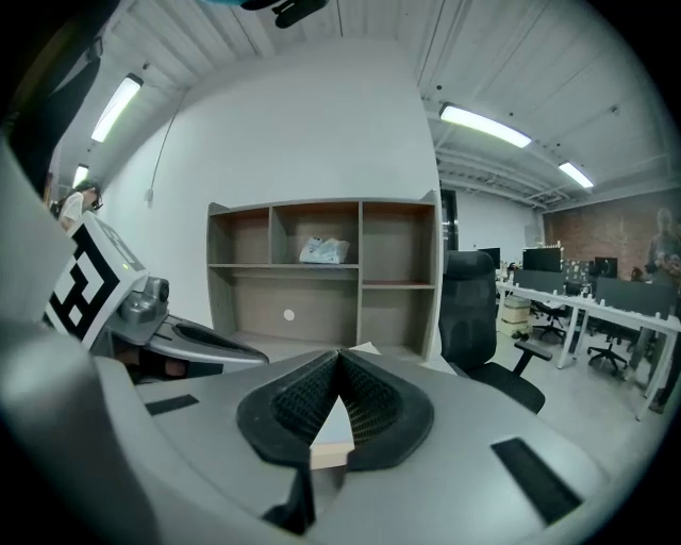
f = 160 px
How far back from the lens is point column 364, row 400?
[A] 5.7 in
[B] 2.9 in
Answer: B
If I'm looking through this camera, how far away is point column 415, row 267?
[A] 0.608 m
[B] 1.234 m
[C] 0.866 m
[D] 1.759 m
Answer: A
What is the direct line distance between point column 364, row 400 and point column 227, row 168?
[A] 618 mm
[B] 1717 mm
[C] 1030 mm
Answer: C
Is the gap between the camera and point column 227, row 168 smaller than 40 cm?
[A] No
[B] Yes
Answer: A
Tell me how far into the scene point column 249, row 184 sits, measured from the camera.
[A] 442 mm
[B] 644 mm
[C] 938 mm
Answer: B
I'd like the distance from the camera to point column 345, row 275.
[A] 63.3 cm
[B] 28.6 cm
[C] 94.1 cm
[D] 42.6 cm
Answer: A
